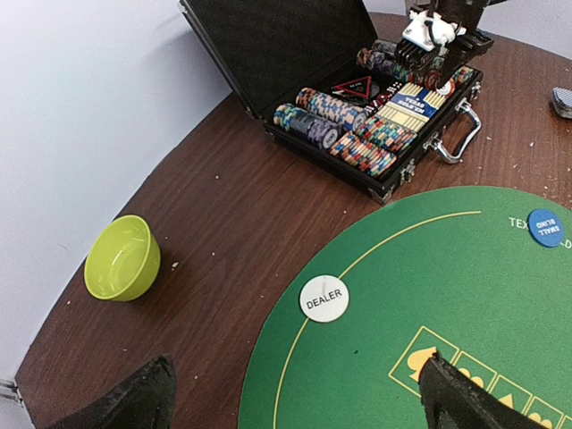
depth at the surface at [462, 16]: 25.0 cm.
viewer distance to the surface at [473, 394]: 6.2 cm.
nearer item, the surface at [69, 237] vs the surface at [492, 185]: The surface at [492, 185].
distance the surface at [462, 16] to the surface at [492, 185]: 20.3 cm.
the surface at [228, 189] depth (from camera): 39.6 cm.
distance from camera to the surface at [390, 350]: 24.4 cm.
depth of the surface at [196, 113]: 49.9 cm.
distance the surface at [196, 113] to the surface at [390, 350]: 48.1 cm.
